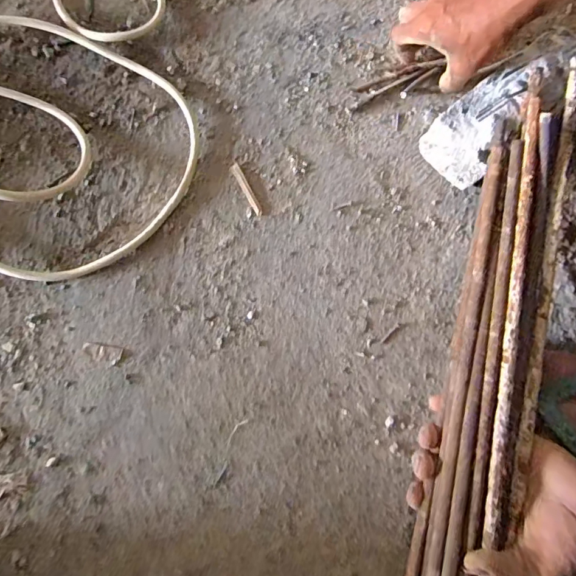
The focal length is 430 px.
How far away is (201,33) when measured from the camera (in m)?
0.472

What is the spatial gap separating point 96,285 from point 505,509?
16.21 inches

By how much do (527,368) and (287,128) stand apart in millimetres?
329

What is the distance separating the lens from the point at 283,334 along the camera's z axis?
44.5 cm

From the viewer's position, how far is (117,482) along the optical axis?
42.0 cm

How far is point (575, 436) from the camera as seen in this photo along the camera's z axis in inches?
15.79

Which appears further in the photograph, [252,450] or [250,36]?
[250,36]

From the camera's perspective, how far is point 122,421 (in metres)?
0.425

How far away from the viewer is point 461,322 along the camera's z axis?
390 mm

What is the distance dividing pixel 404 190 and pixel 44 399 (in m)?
0.414

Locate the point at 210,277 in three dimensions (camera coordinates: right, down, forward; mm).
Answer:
(-80, -15, 449)

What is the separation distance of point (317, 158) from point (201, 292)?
0.193 m

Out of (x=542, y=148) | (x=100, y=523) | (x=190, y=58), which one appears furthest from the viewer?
(x=190, y=58)

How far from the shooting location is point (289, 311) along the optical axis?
0.448 metres

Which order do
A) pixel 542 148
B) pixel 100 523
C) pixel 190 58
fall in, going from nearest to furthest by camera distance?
pixel 542 148, pixel 100 523, pixel 190 58

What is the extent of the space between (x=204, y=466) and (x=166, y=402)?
2.62 inches

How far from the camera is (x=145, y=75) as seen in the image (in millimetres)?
462

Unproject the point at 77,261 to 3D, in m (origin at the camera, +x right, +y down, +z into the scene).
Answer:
(-0.215, -0.030, 0.442)

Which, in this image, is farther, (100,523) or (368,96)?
(368,96)

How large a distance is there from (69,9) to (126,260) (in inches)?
12.31

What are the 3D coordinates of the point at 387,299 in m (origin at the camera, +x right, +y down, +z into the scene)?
(0.103, 0.008, 0.452)

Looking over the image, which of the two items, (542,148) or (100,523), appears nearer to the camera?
(542,148)

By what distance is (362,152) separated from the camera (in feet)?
1.530
